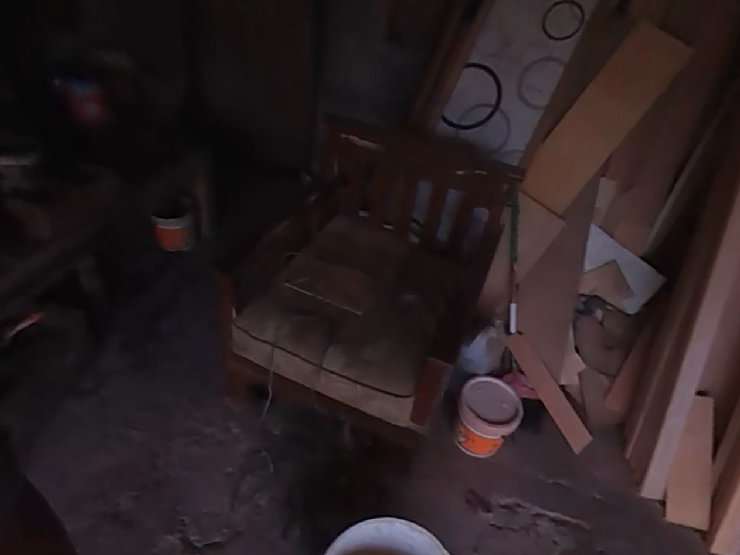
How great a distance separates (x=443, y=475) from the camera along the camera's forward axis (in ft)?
4.706

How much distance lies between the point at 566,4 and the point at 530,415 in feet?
4.603

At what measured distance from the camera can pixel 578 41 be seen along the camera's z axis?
1577 millimetres

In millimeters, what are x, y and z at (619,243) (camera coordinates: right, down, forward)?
(986, -136, 1845)

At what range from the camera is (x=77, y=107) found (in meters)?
1.642

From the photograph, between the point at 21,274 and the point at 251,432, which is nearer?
the point at 21,274

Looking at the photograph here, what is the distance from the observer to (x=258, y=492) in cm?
134.9

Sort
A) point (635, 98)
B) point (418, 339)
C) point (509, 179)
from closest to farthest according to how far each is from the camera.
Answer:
point (418, 339) < point (509, 179) < point (635, 98)

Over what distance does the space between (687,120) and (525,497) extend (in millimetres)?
1390

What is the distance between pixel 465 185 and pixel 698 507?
1221mm

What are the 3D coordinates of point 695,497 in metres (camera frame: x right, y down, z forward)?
(1.005, 0.680, 1.443)

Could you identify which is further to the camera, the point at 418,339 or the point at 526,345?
the point at 526,345

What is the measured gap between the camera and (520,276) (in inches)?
66.94

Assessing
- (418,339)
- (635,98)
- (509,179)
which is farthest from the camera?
(635,98)

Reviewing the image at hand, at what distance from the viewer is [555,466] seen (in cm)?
153.1

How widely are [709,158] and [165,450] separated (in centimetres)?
204.1

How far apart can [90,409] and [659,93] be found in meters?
2.162

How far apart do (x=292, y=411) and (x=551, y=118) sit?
4.428 feet

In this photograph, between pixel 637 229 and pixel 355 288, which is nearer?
pixel 355 288

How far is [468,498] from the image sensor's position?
1.410 meters

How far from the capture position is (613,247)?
1807mm

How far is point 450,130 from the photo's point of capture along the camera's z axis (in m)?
1.709

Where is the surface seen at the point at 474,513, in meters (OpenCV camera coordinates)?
(0.309, 0.699, 1.387)
